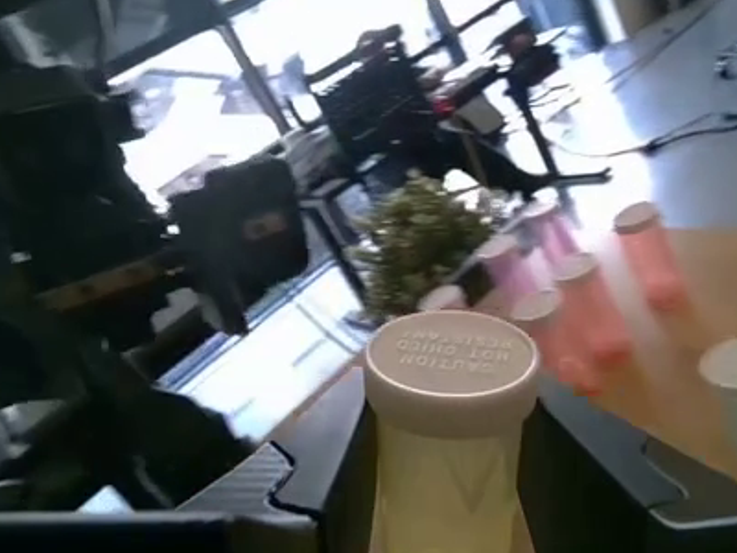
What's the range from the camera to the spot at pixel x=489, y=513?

Along the camera's viewing axis, the spot at pixel x=489, y=513 is 8.9 cm out.

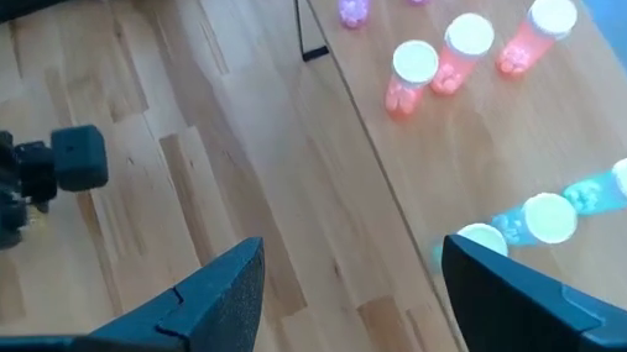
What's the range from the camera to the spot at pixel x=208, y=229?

Along the camera's viewing axis, the spot at pixel x=208, y=229 is 42.4 cm out.

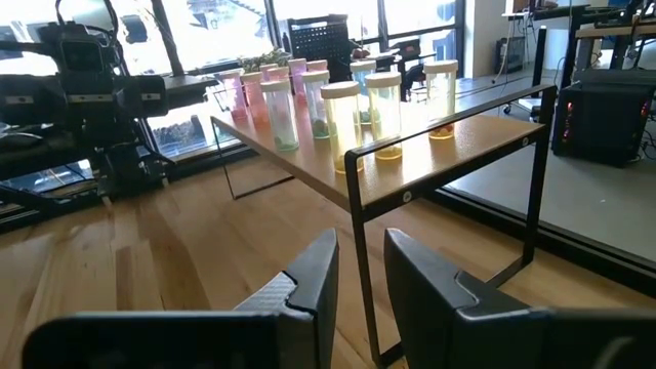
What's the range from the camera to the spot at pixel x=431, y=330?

Along the camera's viewing axis, the spot at pixel x=431, y=330 is 7.0 cm out.

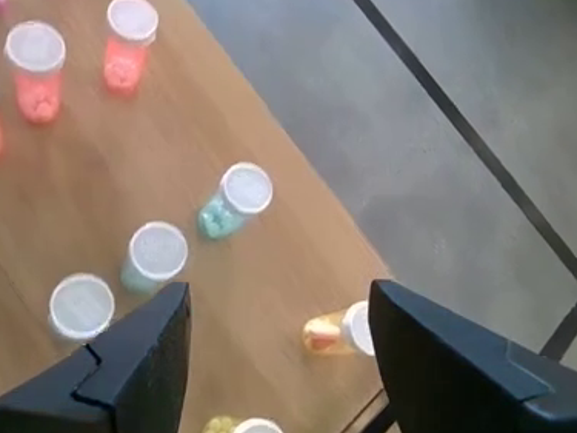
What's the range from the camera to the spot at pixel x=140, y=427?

Along the camera's viewing axis, the spot at pixel x=140, y=427 is 6.6 cm out.

